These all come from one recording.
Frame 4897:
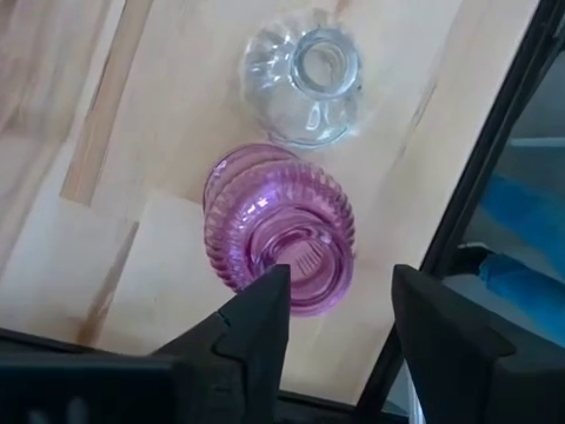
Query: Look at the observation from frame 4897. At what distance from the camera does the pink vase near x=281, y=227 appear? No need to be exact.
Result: Close to 0.13 meters.
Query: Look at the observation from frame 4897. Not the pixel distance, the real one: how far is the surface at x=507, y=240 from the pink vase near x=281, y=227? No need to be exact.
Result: Approximately 1.18 meters.
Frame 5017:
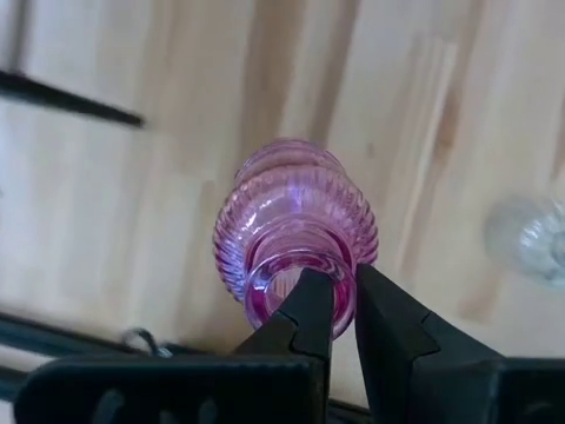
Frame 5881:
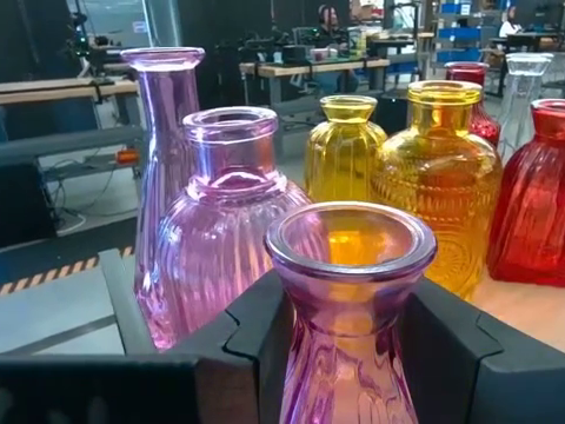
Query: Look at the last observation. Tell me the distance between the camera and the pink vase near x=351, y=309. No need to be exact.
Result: Roughly 0.08 meters.
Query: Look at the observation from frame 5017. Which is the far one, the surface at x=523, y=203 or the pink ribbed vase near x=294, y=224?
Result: Farther: the surface at x=523, y=203
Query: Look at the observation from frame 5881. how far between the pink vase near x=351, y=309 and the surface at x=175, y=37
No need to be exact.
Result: They're about 4.21 meters apart.
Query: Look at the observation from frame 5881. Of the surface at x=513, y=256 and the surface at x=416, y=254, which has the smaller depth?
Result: The surface at x=416, y=254 is nearer the lens.
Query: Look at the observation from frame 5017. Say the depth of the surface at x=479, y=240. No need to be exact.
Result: Maybe 0.32 meters.
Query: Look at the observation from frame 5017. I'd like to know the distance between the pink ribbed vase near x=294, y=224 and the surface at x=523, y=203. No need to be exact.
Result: 0.28 meters or so.
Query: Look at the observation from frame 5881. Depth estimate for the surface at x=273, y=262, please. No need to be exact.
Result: It's about 0.08 meters away.
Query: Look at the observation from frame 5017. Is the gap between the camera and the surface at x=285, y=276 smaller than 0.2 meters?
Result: yep
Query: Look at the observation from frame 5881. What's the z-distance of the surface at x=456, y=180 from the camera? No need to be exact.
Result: Around 0.17 meters.
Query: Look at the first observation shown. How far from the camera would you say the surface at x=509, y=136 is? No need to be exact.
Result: Roughly 0.26 meters.
